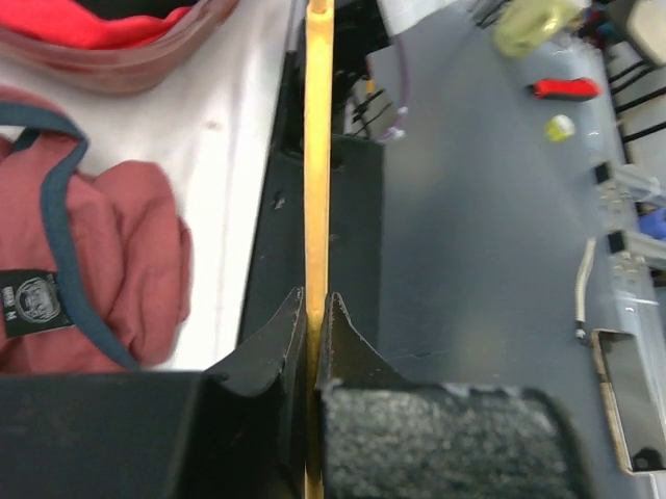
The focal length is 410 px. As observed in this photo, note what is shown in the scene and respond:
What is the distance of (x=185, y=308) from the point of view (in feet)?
1.073

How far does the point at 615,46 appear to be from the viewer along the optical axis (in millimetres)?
2202

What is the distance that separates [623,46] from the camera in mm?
2185

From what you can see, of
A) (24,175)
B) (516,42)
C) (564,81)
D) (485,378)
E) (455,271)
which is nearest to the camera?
(24,175)

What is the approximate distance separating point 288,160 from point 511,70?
0.441m

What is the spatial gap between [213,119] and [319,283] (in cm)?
34.6

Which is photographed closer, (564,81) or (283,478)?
(283,478)

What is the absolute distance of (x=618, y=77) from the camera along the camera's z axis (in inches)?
81.74

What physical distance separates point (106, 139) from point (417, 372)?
0.363m

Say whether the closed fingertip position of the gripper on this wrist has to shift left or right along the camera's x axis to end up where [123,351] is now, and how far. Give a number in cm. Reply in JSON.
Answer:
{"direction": "left", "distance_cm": 13.3}

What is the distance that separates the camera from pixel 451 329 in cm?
43.6

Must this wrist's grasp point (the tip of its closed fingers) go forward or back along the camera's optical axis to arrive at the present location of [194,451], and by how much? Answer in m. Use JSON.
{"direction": "back", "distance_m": 0.116}

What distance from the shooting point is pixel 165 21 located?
0.312 metres

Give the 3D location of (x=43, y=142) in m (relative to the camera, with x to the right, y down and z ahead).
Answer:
(-0.206, -0.080, 0.289)

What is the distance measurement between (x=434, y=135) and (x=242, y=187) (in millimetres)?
269

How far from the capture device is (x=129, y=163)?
0.327m

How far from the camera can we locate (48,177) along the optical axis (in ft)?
0.870

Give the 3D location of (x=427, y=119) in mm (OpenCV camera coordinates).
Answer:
(125, -176, 531)

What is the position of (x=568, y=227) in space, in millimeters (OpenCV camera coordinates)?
(335, -38, 572)

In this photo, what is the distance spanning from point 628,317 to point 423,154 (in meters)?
0.366

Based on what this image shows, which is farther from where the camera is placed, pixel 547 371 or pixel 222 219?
pixel 547 371

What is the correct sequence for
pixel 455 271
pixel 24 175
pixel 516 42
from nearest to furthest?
pixel 24 175
pixel 455 271
pixel 516 42

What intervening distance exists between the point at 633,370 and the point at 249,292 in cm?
49.3

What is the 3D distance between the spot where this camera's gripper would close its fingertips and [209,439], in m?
0.112

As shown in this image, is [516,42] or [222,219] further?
[516,42]

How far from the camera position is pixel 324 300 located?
0.119m

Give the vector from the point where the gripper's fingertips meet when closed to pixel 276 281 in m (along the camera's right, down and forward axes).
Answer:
(-0.045, 0.008, 0.230)
